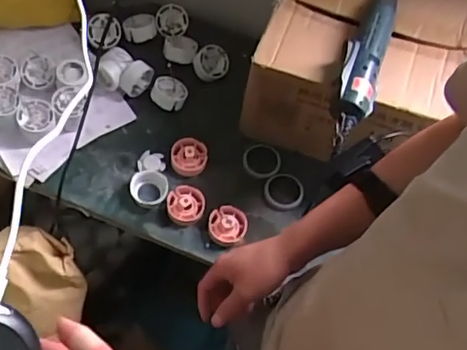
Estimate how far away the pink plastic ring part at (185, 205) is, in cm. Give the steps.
Edges: (185, 184), (185, 225)
Actual size ≈ 6.0 cm
Apparent size = 225 - 184 = 41 px
Focal length ≈ 530 px
Distance from the camera = focal length × actual size / apparent size = 530 × 6.0 / 41 = 77.6 cm
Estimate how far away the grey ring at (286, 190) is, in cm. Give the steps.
Edges: (263, 192), (304, 192)
Actual size ≈ 6.1 cm
Apparent size = 304 - 263 = 41 px
Distance from the camera = focal length × actual size / apparent size = 530 × 6.1 / 41 = 78.9 cm
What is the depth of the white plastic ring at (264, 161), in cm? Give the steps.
Edges: (242, 161), (281, 161)
Actual size ≈ 6.1 cm
Apparent size = 281 - 242 = 39 px
Distance from the camera = focal length × actual size / apparent size = 530 × 6.1 / 39 = 82.9 cm
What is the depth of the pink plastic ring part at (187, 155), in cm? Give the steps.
Edges: (189, 137), (189, 177)
Actual size ≈ 6.1 cm
Apparent size = 177 - 137 = 40 px
Distance from the camera = focal length × actual size / apparent size = 530 × 6.1 / 40 = 80.8 cm
